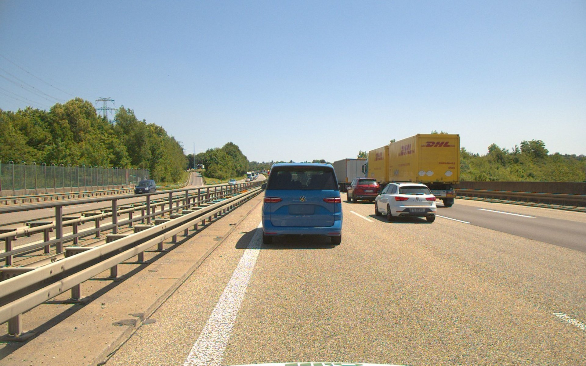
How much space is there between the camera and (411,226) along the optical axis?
16340mm

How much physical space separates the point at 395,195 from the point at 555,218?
724 cm

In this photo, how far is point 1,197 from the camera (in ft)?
137

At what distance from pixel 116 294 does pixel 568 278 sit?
22.2 feet

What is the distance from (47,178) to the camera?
163ft

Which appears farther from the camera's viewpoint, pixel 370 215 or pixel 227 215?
pixel 370 215

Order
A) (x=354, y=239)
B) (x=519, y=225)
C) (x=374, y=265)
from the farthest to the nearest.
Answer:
(x=519, y=225) > (x=354, y=239) > (x=374, y=265)

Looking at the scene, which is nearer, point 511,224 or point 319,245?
point 319,245

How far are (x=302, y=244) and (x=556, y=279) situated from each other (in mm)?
5220

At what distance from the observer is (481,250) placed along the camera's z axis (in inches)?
426

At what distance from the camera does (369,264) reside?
8.82 m

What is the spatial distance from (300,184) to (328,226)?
1116mm

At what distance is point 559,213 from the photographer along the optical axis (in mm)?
22930

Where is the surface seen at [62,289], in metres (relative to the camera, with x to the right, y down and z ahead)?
(-2.15, 0.95, 4.49)

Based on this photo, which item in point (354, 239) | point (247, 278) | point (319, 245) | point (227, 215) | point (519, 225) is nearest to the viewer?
point (247, 278)

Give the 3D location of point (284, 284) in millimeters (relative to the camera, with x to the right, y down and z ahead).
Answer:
(-191, 1448, 7196)

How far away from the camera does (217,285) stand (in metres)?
7.11

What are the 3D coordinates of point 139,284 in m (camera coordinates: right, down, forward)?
(-2.15, 1.34, 6.67)

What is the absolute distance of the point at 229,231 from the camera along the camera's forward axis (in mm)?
13544

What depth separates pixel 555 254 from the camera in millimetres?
10375

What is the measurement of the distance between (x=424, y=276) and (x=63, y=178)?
5372 centimetres

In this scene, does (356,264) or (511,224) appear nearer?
(356,264)

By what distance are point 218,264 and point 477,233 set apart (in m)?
8.52
